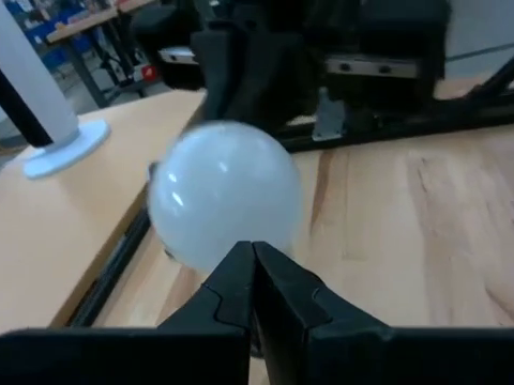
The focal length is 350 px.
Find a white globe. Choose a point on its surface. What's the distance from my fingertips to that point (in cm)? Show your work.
Where the fingertips would meet: at (252, 256), depth ≈ 11.0 cm
White globe: at (225, 181), depth ≈ 11.9 cm
Ahead = object depth − fingertip depth = 11.9 − 11.0 = 0.9 cm
Right of the fingertips ≈ -0.8 cm
Down from the fingertips ≈ -2.4 cm
Total distance = √(ahead² + right² + down²) = √(0.9² + (-0.8)² + (-2.4)²) = 2.7 cm
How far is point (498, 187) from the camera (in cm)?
42.7
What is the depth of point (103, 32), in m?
2.935
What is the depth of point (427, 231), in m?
0.416
